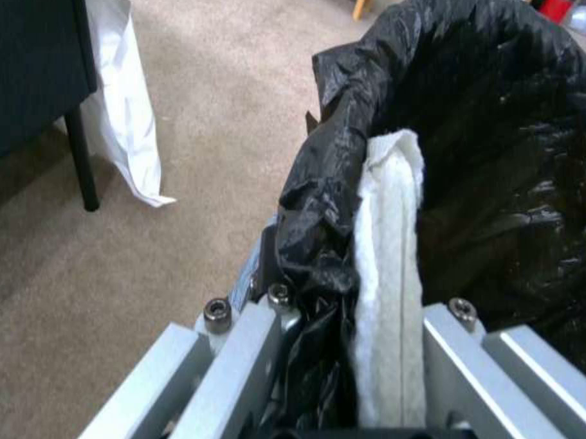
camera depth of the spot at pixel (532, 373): 0.073 meters
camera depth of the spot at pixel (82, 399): 0.439 meters
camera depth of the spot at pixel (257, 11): 1.231 meters
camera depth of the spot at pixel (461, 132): 0.187 meters
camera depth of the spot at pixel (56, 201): 0.583 meters
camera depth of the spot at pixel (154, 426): 0.067 meters
